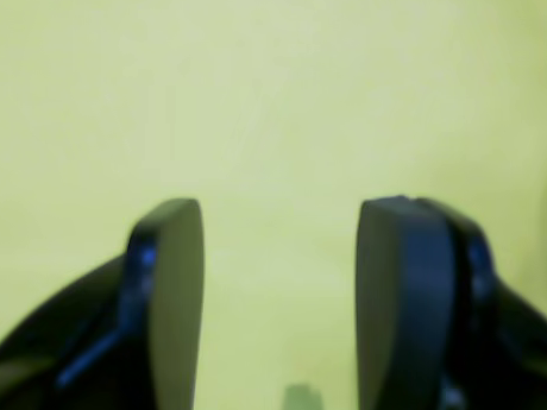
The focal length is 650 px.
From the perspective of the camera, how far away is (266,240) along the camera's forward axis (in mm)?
193

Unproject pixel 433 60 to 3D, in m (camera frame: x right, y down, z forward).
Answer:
(0.051, -0.045, 0.209)

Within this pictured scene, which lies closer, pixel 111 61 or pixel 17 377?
pixel 17 377

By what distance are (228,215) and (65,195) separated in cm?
5.0

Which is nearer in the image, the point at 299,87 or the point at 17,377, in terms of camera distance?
the point at 17,377

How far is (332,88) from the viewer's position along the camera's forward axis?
208 millimetres

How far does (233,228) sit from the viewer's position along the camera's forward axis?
0.20 meters

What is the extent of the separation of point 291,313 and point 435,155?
0.07 metres

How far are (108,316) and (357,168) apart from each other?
0.419 feet

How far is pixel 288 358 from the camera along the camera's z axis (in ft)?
0.59

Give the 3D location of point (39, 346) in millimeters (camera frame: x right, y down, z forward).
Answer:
(-28, 17, 78)

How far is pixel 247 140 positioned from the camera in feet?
0.67

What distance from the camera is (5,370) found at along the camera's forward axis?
0.07m

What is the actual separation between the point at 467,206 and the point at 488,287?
116mm

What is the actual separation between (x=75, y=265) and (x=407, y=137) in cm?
10.7

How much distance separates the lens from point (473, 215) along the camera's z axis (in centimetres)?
19.2

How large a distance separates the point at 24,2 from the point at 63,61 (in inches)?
1.00

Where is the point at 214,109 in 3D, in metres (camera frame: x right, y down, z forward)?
(-0.018, -0.029, 0.207)

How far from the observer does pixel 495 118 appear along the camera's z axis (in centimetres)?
20.2

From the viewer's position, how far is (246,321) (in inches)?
7.30
